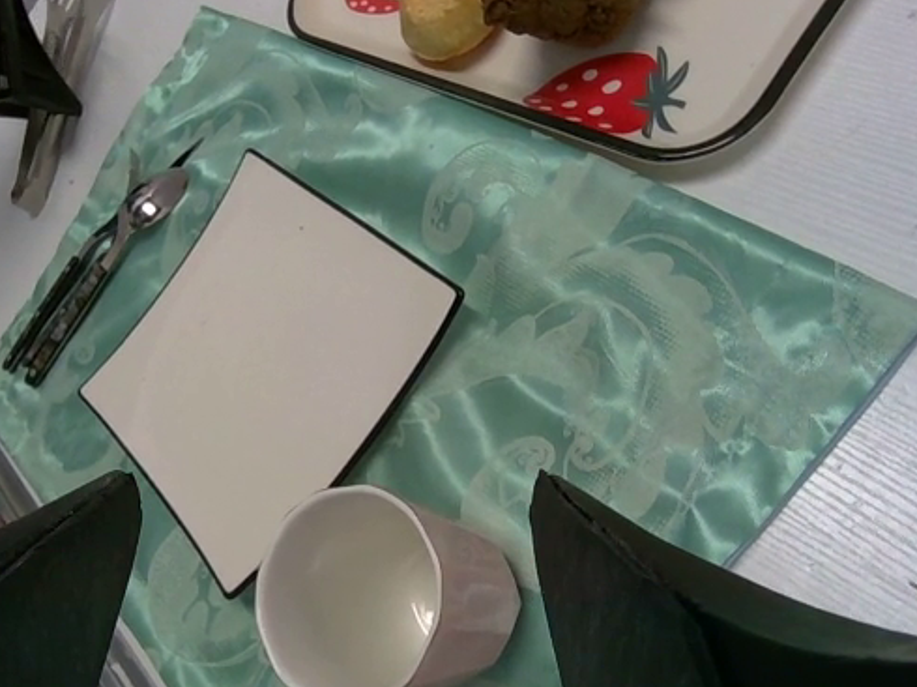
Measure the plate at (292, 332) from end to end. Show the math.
True size ≈ 21.3 cm
Opposite edges: (165, 501), (360, 222)
Apparent size = √((360 − 165)² + (501 − 222)²) = 340 px
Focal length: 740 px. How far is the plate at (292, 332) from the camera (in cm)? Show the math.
Depth = focal length × true size / apparent size = 740 × 21.3 / 340 = 46.4 cm
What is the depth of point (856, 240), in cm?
31.7
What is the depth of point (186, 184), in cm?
56.1
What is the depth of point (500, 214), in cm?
40.5
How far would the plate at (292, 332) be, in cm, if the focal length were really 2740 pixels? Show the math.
Depth = focal length × true size / apparent size = 2740 × 21.3 / 340 = 171.7 cm
